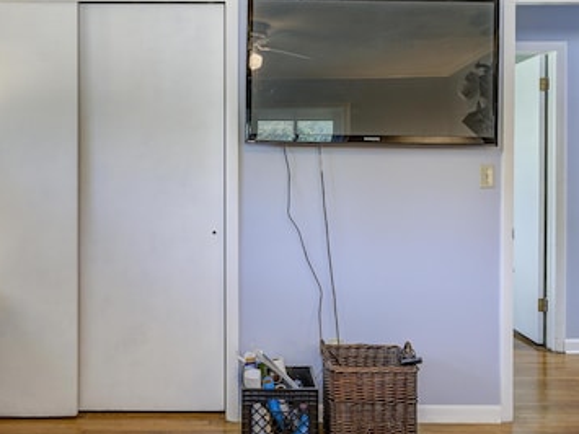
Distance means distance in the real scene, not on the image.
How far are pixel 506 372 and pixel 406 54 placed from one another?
1572 mm

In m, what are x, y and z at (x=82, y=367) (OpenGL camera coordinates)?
(-1.01, -0.73, -2.54)

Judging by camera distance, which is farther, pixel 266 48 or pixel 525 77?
pixel 525 77

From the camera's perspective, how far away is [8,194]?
2.43 meters

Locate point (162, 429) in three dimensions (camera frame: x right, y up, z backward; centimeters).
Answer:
(-59, -97, -242)

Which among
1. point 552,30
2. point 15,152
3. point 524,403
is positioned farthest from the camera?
point 552,30

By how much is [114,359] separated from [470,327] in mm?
1713

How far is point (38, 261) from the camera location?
96.3 inches

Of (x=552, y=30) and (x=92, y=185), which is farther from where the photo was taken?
(x=552, y=30)

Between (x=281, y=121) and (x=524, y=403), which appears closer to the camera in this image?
(x=281, y=121)

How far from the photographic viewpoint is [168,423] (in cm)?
249

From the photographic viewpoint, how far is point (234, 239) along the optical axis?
2496mm

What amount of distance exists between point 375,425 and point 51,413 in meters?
1.50

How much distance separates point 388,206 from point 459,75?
0.68 meters

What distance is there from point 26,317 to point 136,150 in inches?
37.3

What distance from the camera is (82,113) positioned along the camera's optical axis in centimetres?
248

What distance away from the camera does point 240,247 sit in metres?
2.53

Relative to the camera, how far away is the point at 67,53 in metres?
2.41

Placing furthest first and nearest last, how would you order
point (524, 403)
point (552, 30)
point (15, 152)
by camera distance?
point (552, 30) > point (524, 403) > point (15, 152)

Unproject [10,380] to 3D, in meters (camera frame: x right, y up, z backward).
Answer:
(-1.33, -0.78, -2.46)

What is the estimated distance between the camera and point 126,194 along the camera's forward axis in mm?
2524

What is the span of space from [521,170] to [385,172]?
75.5 inches

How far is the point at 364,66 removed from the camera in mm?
2456
